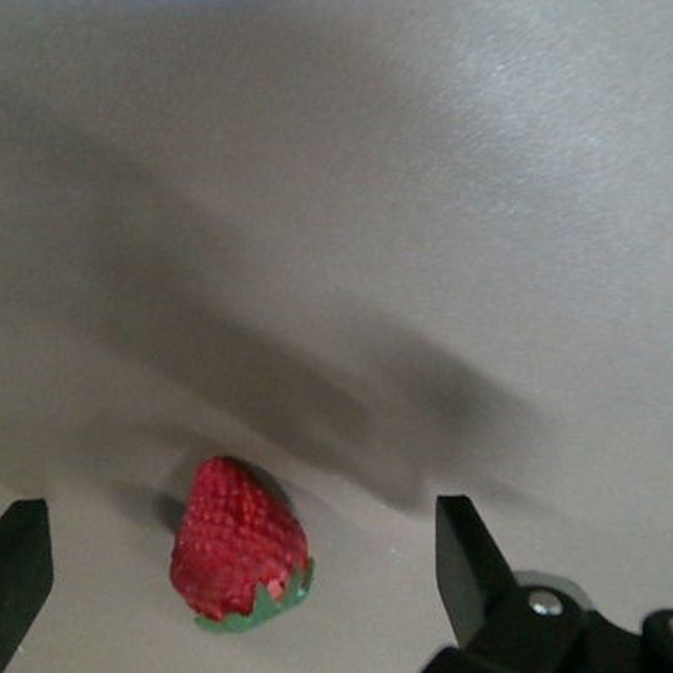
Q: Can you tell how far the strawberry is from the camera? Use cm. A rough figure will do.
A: 14 cm
